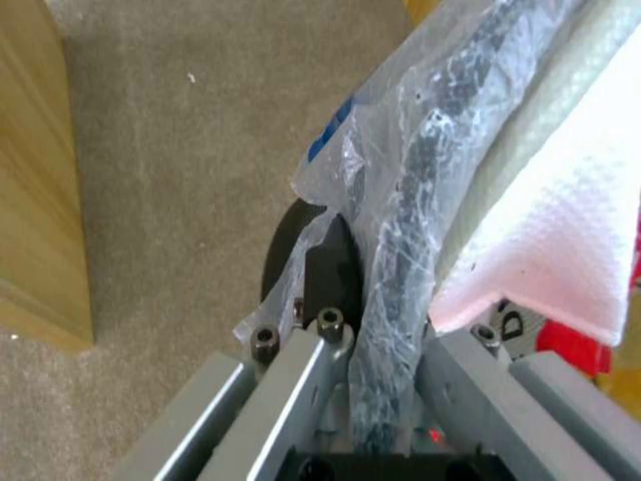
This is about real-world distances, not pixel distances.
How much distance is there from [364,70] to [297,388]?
603 millimetres

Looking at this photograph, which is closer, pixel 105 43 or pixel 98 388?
pixel 98 388

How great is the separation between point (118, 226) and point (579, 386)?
48.6 cm

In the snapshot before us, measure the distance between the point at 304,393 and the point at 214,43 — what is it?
1.957ft

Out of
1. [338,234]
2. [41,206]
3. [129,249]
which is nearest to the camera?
[338,234]

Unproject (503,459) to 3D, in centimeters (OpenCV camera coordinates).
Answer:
(3.9, 3.4, 6.8)

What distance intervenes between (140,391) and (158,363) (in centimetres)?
2.9

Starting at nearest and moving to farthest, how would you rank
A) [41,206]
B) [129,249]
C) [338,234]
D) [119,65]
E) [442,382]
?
1. [442,382]
2. [338,234]
3. [41,206]
4. [129,249]
5. [119,65]

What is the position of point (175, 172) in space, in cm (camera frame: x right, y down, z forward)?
(-20.8, -7.6, 46.9)

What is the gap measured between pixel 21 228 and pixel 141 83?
28.9 cm

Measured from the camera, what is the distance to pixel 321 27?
2.051 ft

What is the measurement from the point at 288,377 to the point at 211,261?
386mm

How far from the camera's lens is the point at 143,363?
38.9 cm

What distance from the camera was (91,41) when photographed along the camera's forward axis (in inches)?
20.68

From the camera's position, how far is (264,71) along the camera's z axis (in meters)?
0.568

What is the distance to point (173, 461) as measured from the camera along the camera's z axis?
0.063 meters

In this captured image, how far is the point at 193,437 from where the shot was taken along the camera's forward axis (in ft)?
0.221

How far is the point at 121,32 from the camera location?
54.2 centimetres

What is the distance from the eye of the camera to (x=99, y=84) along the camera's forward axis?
0.501m

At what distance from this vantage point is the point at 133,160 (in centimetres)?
46.4

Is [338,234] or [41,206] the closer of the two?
[338,234]

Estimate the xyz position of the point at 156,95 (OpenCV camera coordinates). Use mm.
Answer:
(-257, -174, 511)

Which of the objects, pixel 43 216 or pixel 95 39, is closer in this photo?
pixel 43 216
